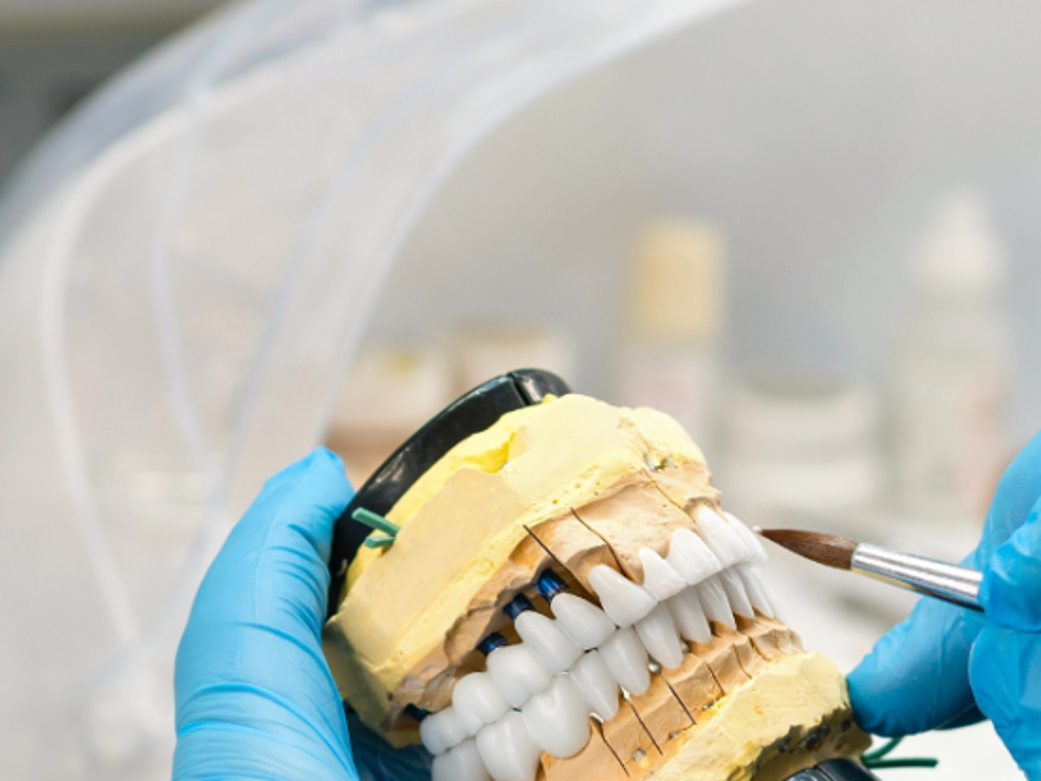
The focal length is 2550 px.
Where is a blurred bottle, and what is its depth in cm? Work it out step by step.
Location: (951, 367)
Edges: (944, 517), (963, 190)
Apparent span = √((963 - 944)² + (517 - 190)²) = 328 px
True span ≈ 7.9 cm
Distance = focal length × true span / apparent span = 2550 × 7.9 / 328 = 61.4 cm
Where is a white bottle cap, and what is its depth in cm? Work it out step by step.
Location: (679, 282)
Edges: (679, 218), (679, 344)
Apparent span = 344 - 218 = 126 px
True span ≈ 2.9 cm
Distance = focal length × true span / apparent span = 2550 × 2.9 / 126 = 58.7 cm
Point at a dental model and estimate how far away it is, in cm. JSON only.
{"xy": [590, 654], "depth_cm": 35.1}
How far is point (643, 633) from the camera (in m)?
0.350
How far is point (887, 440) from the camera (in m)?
0.652
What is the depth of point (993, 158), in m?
0.635
